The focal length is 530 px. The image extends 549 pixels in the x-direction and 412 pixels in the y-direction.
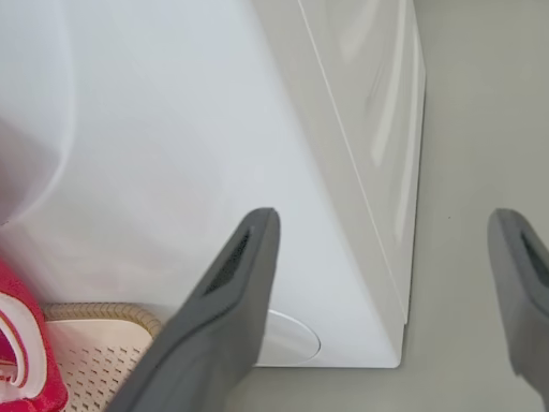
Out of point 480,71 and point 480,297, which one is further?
point 480,71

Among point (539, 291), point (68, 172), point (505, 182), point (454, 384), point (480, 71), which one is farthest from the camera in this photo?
point (480, 71)

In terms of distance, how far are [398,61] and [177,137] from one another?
303 millimetres

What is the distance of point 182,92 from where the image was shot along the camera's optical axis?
257 mm

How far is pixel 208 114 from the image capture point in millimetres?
264

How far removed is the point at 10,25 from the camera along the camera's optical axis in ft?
0.897

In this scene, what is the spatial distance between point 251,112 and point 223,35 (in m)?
0.041

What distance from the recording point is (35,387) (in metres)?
0.450

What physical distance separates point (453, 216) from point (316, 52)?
335mm

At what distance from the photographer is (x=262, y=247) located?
0.097m

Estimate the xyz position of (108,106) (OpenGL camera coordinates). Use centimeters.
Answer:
(-8.1, 4.9, -27.6)

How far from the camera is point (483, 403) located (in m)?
0.414

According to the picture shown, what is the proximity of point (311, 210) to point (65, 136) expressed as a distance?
0.137 meters

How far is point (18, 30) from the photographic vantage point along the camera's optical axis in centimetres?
27.4

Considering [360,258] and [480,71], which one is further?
[480,71]

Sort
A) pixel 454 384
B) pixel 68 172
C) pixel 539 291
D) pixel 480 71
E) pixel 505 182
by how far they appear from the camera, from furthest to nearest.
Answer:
pixel 480 71, pixel 505 182, pixel 454 384, pixel 68 172, pixel 539 291

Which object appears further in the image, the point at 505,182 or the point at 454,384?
the point at 505,182

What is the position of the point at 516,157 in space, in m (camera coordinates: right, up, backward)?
(0.277, 0.056, -0.575)

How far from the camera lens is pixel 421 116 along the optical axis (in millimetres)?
660

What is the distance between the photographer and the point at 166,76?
252mm

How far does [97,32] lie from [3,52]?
2.96 inches

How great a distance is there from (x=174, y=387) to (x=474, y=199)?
0.538 meters

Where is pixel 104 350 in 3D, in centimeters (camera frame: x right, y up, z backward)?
(-13.5, -11.6, -46.1)
